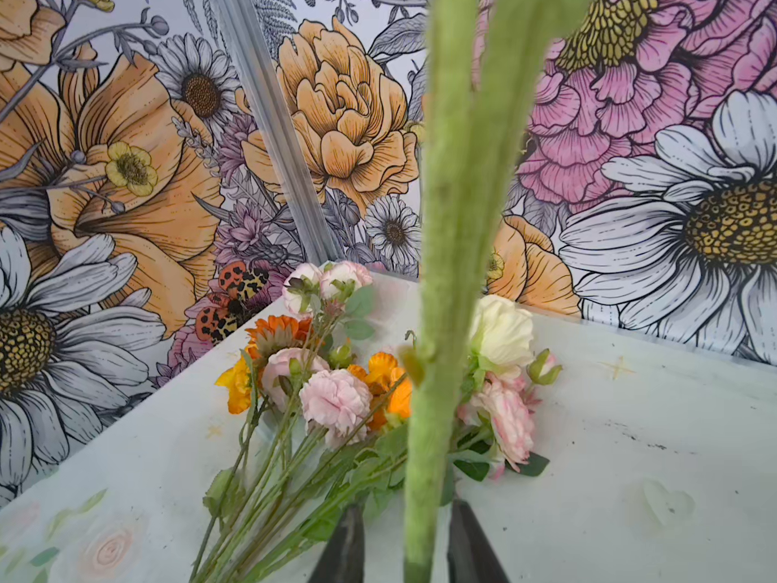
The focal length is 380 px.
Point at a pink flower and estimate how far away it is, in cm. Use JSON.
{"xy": [335, 395], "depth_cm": 36.7}
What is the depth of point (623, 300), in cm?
45.0
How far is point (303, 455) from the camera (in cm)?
38.6
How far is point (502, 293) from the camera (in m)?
0.56
